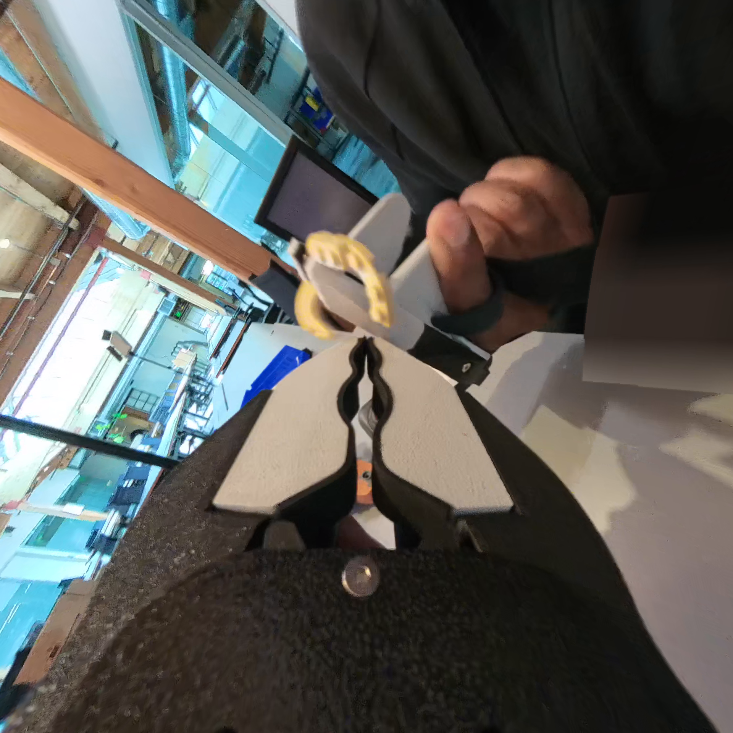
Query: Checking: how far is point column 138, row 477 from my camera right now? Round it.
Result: 453 cm
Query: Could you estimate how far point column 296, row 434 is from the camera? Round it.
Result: 8 cm
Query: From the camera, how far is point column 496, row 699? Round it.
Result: 4 cm
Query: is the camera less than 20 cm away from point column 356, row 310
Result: Yep
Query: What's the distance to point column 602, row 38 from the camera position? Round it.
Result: 16 cm
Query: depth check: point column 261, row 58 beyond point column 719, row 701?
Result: Yep
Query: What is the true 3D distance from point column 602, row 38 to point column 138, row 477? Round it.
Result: 586 cm
